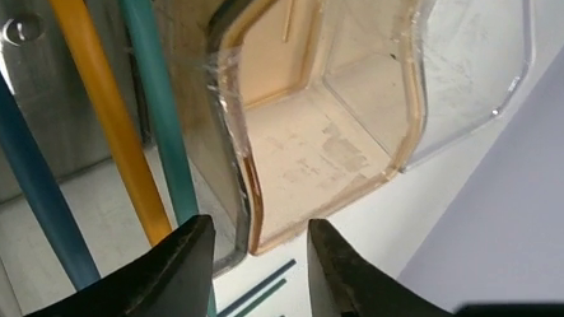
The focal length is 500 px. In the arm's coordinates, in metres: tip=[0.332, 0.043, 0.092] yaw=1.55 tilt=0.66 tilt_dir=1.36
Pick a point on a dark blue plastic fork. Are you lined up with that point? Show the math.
Dark blue plastic fork: pixel (5, 124)
Where the gripper would land if lowered straight down: (223, 180)
Error right in the image: about -0.044 m
Error up in the image: about 0.043 m
Image right, in the arm's axes = (cos(yaw), sin(yaw)) = (cos(1.55), sin(1.55)) = (0.021, 1.000)
Image up, in the arm's axes = (-sin(yaw), cos(yaw)) = (-1.000, 0.021)
Move = error right * image right + error up * image up = -0.044 * (0.021, 1.000) + 0.043 * (-1.000, 0.021) = (-0.044, -0.043) m
New position = tip + move = (0.332, 0.043) + (-0.044, -0.043) = (0.288, 0.000) m
Distance to move = sqrt((-0.044)^2 + (-0.043)^2) = 0.062 m
Lined up (within 0.02 m)? 0.062 >= 0.02, so no
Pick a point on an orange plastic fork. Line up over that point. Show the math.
Orange plastic fork: pixel (80, 47)
Where the gripper would land if lowered straight down: (223, 180)
Error right in the image: about -0.020 m
Error up in the image: about 0.049 m
Image right, in the arm's axes = (cos(yaw), sin(yaw)) = (cos(1.55), sin(1.55)) = (0.021, 1.000)
Image up, in the arm's axes = (-sin(yaw), cos(yaw)) = (-1.000, 0.021)
Move = error right * image right + error up * image up = -0.020 * (0.021, 1.000) + 0.049 * (-1.000, 0.021) = (-0.049, -0.019) m
New position = tip + move = (0.332, 0.043) + (-0.049, -0.019) = (0.283, 0.024) m
Distance to move = sqrt((-0.049)^2 + (-0.019)^2) = 0.053 m
Lined up already (within 0.02 m)? 0.053 >= 0.02, so no
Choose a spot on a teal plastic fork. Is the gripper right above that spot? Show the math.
Teal plastic fork: pixel (138, 22)
Where the gripper would land if lowered straight down: (223, 180)
Error right in the image: about -0.004 m
Error up in the image: about 0.049 m
Image right, in the arm's axes = (cos(yaw), sin(yaw)) = (cos(1.55), sin(1.55)) = (0.021, 1.000)
Image up, in the arm's axes = (-sin(yaw), cos(yaw)) = (-1.000, 0.021)
Move = error right * image right + error up * image up = -0.004 * (0.021, 1.000) + 0.049 * (-1.000, 0.021) = (-0.049, -0.003) m
New position = tip + move = (0.332, 0.043) + (-0.049, -0.003) = (0.283, 0.040) m
Distance to move = sqrt((-0.049)^2 + (-0.003)^2) = 0.049 m
Lined up (within 0.02 m)? 0.049 >= 0.02, so no
